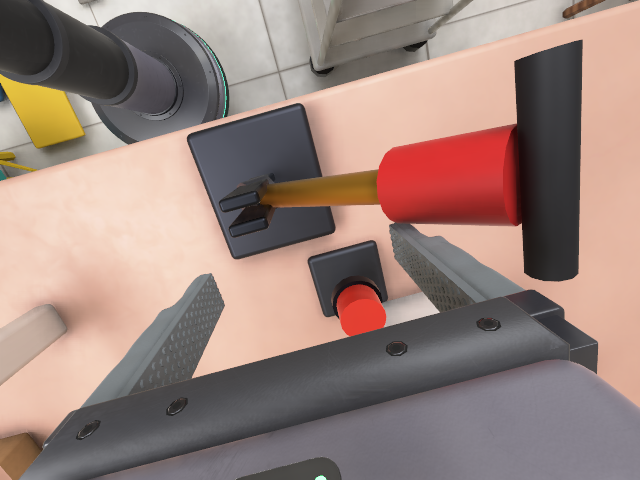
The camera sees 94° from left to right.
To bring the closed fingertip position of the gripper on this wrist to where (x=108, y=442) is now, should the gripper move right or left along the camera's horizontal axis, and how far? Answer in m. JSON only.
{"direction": "left", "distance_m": 0.034}

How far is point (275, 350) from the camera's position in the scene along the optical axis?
18.12 inches

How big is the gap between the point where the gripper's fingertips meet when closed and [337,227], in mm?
226

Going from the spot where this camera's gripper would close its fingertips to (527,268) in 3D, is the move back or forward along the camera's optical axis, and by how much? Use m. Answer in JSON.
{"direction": "back", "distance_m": 0.049}

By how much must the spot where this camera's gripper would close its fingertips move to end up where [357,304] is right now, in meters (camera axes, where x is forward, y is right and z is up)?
(0.140, 0.050, -0.054)

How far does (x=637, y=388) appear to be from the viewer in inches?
21.09

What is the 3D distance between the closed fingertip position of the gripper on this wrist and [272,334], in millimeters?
302

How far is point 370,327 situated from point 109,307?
0.364 m

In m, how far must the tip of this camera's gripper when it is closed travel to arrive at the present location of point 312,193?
0.059

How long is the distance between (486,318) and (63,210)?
47.8 centimetres

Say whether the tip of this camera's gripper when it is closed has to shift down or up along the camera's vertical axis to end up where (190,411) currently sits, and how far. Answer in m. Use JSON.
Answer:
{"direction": "down", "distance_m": 0.021}

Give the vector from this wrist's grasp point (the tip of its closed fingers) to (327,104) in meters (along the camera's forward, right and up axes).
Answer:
(0.173, 0.018, 0.179)

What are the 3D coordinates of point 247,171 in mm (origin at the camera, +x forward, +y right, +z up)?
(347, -84, 80)

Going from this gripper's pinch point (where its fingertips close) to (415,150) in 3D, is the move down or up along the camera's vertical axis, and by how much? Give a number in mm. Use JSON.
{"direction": "up", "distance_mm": 60}

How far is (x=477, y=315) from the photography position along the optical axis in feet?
0.225

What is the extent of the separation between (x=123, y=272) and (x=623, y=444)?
1.571ft

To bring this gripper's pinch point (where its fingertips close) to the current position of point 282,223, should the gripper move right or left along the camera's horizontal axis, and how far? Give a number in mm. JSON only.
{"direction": "left", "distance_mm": 37}

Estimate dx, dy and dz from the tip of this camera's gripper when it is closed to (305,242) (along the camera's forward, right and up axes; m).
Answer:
(0.225, -0.011, 0.013)

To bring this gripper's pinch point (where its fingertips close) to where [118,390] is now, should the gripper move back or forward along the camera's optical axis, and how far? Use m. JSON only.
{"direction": "back", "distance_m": 0.090}

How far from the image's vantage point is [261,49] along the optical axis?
3.807 ft
